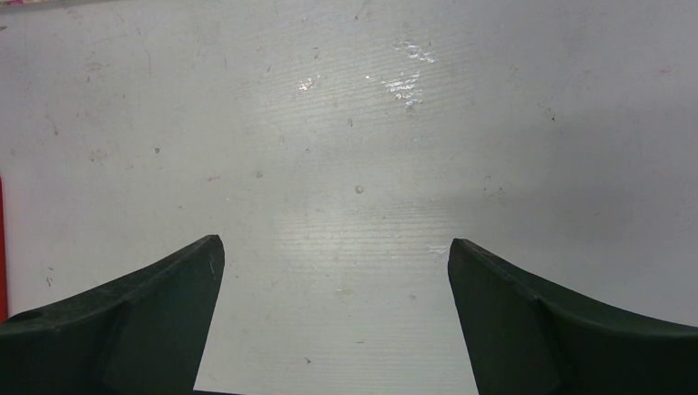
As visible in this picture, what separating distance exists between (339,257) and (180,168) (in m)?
0.148

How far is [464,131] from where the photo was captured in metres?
0.254

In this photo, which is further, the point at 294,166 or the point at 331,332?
the point at 331,332

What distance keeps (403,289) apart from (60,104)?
0.332 m

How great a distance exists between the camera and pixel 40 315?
0.244 feet

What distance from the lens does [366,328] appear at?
11.88 inches

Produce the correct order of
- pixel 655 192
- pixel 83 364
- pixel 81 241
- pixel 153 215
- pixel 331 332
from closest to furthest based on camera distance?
pixel 83 364, pixel 655 192, pixel 331 332, pixel 153 215, pixel 81 241

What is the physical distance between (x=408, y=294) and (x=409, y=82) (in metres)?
0.148

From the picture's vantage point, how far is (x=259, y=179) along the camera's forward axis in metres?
0.300

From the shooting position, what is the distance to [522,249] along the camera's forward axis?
0.259 meters

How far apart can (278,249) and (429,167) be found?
0.431ft

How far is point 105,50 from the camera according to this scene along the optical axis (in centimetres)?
31.4

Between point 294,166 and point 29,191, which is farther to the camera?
point 29,191

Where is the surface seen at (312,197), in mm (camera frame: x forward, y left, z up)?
(292, 27, 0)

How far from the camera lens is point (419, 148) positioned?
0.864 feet

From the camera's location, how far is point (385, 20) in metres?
0.253

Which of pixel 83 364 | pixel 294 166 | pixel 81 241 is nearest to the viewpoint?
pixel 83 364

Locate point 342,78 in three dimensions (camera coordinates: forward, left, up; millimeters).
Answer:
(268, 4, 81)

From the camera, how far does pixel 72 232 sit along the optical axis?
1.197ft

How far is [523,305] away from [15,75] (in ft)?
1.462

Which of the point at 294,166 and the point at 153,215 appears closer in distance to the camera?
the point at 294,166

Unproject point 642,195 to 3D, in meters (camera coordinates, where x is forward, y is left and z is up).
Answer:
(0.234, -0.174, 0.001)

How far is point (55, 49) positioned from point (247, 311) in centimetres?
27.6
